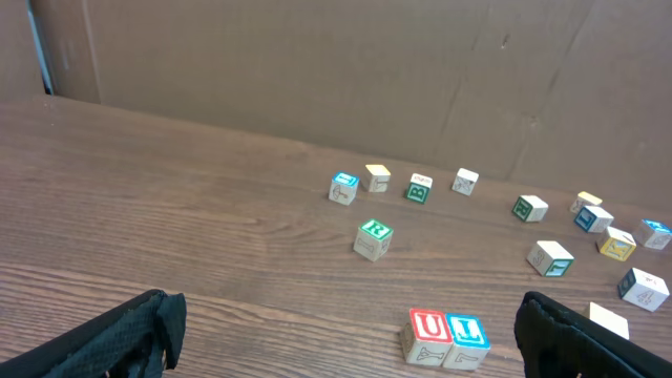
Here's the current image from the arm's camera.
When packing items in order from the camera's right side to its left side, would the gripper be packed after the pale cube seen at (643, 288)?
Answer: yes
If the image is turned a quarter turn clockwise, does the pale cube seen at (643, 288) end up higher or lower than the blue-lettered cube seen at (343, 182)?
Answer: lower
